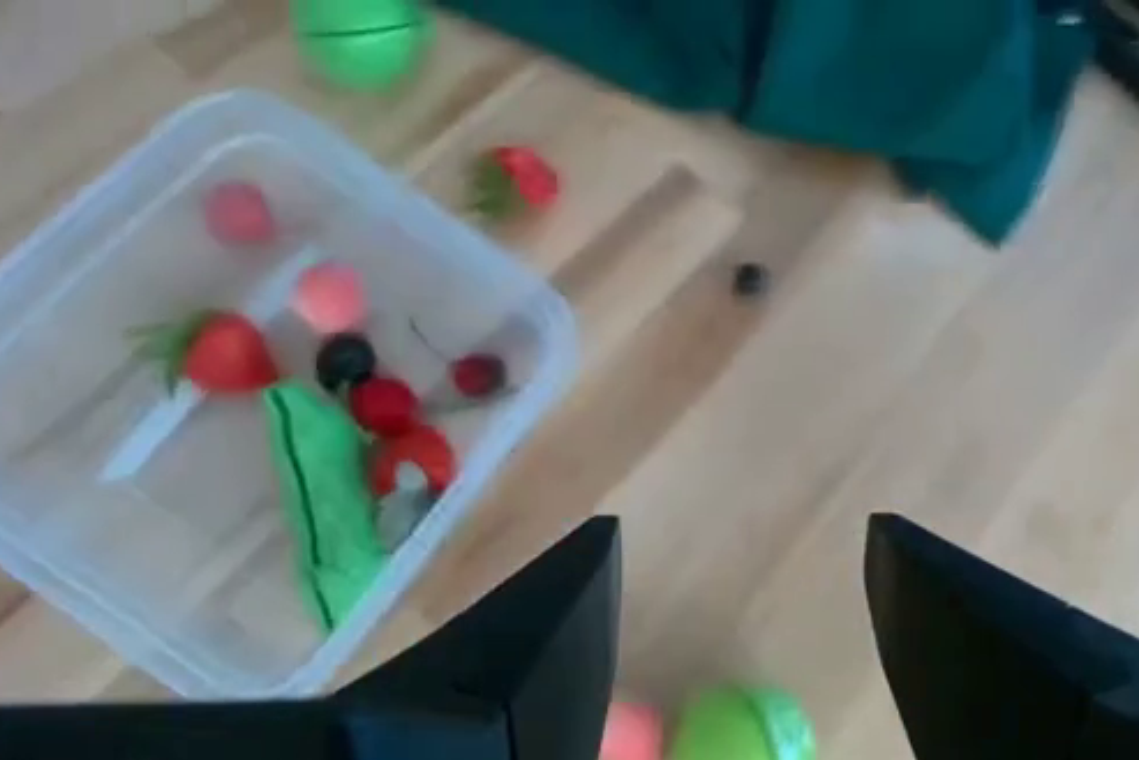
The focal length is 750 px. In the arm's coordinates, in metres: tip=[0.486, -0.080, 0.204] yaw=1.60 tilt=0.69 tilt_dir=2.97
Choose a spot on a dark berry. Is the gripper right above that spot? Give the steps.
Dark berry: pixel (347, 354)
Spot straight below the gripper: (620, 618)
Error right in the picture: about -0.115 m
Error up in the picture: about 0.099 m
Picture right, in the arm's axes = (cos(yaw), sin(yaw)) = (cos(1.60), sin(1.60)) = (-0.029, 1.000)
Picture up, in the arm's axes = (-sin(yaw), cos(yaw)) = (-1.000, -0.029)
Move = error right * picture right + error up * picture up = -0.115 * (-0.029, 1.000) + 0.099 * (-1.000, -0.029) = (-0.096, -0.118) m
New position = tip + move = (0.486, -0.080) + (-0.096, -0.118) = (0.390, -0.198) m
Distance to move = sqrt((-0.096)^2 + (-0.118)^2) = 0.152 m
Lined up (within 0.02 m)? 0.152 >= 0.02, so no
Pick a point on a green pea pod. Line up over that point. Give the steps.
Green pea pod: pixel (315, 435)
Spot straight below the gripper: (620, 618)
Error right in the picture: about -0.120 m
Error up in the picture: about 0.064 m
Picture right, in the arm's axes = (cos(yaw), sin(yaw)) = (cos(1.60), sin(1.60)) = (-0.029, 1.000)
Picture up, in the arm's axes = (-sin(yaw), cos(yaw)) = (-1.000, -0.029)
Move = error right * picture right + error up * picture up = -0.120 * (-0.029, 1.000) + 0.064 * (-1.000, -0.029) = (-0.061, -0.122) m
New position = tip + move = (0.486, -0.080) + (-0.061, -0.122) = (0.425, -0.202) m
Distance to move = sqrt((-0.061)^2 + (-0.122)^2) = 0.136 m
Lined up before moving (within 0.02 m)? 0.136 >= 0.02, so no
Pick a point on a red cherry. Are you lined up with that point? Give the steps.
Red cherry: pixel (382, 400)
Spot straight below the gripper: (620, 618)
Error right in the picture: about -0.099 m
Error up in the picture: about 0.081 m
Picture right, in the arm's axes = (cos(yaw), sin(yaw)) = (cos(1.60), sin(1.60)) = (-0.029, 1.000)
Picture up, in the arm's axes = (-sin(yaw), cos(yaw)) = (-1.000, -0.029)
Move = error right * picture right + error up * picture up = -0.099 * (-0.029, 1.000) + 0.081 * (-1.000, -0.029) = (-0.078, -0.101) m
New position = tip + move = (0.486, -0.080) + (-0.078, -0.101) = (0.408, -0.181) m
Distance to move = sqrt((-0.078)^2 + (-0.101)^2) = 0.128 m
Lined up (within 0.02 m)? 0.128 >= 0.02, so no
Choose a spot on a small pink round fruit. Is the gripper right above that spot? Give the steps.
Small pink round fruit: pixel (331, 285)
Spot straight below the gripper: (620, 618)
Error right in the picture: about -0.129 m
Error up in the picture: about 0.137 m
Picture right, in the arm's axes = (cos(yaw), sin(yaw)) = (cos(1.60), sin(1.60)) = (-0.029, 1.000)
Picture up, in the arm's axes = (-sin(yaw), cos(yaw)) = (-1.000, -0.029)
Move = error right * picture right + error up * picture up = -0.129 * (-0.029, 1.000) + 0.137 * (-1.000, -0.029) = (-0.133, -0.133) m
New position = tip + move = (0.486, -0.080) + (-0.133, -0.133) = (0.353, -0.213) m
Distance to move = sqrt((-0.133)^2 + (-0.133)^2) = 0.188 m
Lined up (within 0.02 m)? 0.188 >= 0.02, so no
